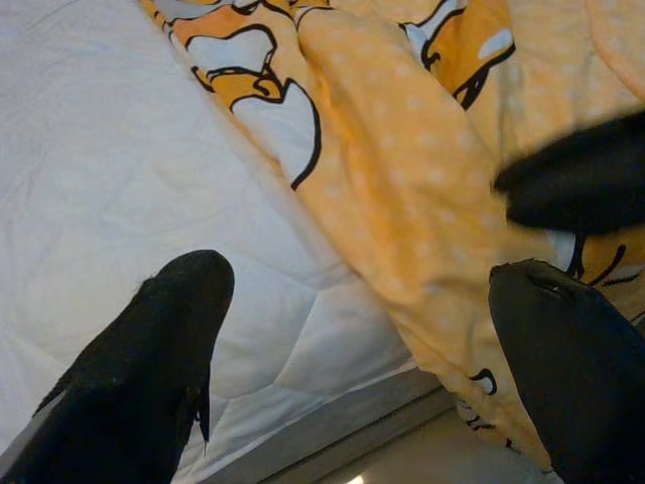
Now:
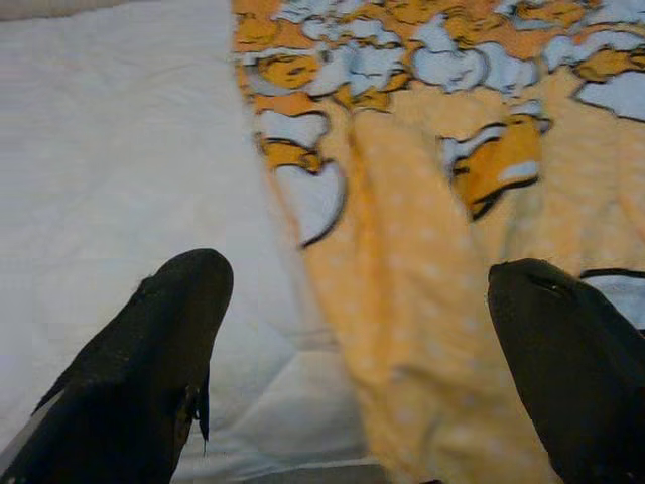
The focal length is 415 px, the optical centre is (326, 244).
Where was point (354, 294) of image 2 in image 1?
[362, 221]
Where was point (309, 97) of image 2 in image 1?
[238, 10]
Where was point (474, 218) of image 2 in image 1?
[464, 109]
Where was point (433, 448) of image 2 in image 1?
[475, 343]
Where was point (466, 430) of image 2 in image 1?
hidden
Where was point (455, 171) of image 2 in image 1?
[427, 61]
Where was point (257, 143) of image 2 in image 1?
[198, 80]
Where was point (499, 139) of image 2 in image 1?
[463, 11]
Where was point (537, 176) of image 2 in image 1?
[514, 45]
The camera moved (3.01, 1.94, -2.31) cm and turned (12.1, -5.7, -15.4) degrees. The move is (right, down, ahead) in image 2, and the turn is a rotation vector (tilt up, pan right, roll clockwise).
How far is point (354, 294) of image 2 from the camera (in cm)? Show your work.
In image 1: (362, 221)
Lens distortion: small
Without the rotation = (362, 221) rotated by (-12.1, 5.7, 15.4) degrees = (398, 325)
Shift in x = 398 − 354 = 44 px
Pixels from centre = 398 − 326 = 72 px
Depth = (focal length × move right − pixels from centre × move ahead) ÷ shift = (415 × 3.01 − 72 × (-2.31)) ÷ 44 = (1249.15 − (-166.32)) ÷ 44 = 1415.47 ÷ 44 = 32.2 cm
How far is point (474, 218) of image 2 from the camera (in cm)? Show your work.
In image 1: (464, 109)
Lens distortion: small
Without the rotation = (464, 109) rotated by (-12.1, 5.7, 15.4) degrees = (525, 243)
Shift in x = 525 − 474 = 51 px
Pixels from centre = 525 − 326 = 199 px
Depth = (focal length × move right − pixels from centre × move ahead) ÷ shift = (415 × 3.01 − 199 × (-2.31)) ÷ 51 = (1249.15 − (-459.69)) ÷ 51 = 1708.84 ÷ 51 = 33.5 cm
